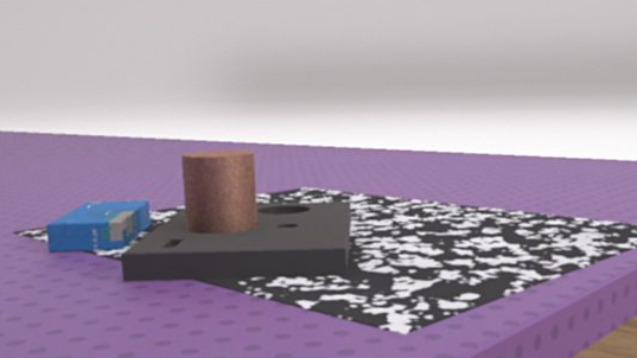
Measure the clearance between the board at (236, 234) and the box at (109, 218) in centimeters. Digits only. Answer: 2.3
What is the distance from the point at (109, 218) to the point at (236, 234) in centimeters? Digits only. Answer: 9.4
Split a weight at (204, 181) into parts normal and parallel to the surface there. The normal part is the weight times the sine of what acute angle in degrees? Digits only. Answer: 0
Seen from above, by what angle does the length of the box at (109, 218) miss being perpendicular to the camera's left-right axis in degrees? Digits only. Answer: 1
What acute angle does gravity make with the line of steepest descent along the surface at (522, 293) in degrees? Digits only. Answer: 87
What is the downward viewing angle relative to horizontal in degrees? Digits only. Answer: 7
